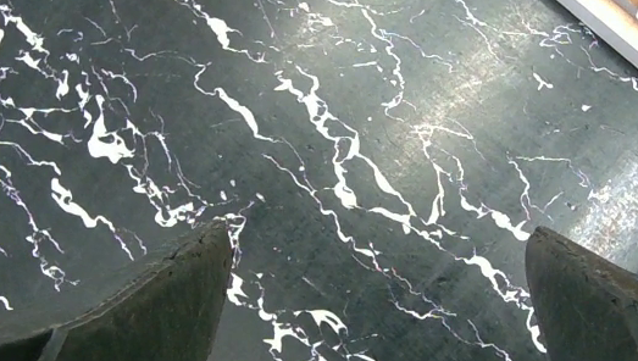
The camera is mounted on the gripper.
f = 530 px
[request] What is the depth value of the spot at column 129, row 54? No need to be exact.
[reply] Roughly 43 cm.
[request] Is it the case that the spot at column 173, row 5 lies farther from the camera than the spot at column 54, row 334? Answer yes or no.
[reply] Yes.
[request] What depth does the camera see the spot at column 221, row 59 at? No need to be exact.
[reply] Looks like 41 cm.
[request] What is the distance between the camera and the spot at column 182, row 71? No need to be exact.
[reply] Around 42 cm.
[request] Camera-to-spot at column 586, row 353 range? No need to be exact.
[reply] Approximately 10 cm.
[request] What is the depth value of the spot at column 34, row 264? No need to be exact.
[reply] I'd estimate 44 cm.
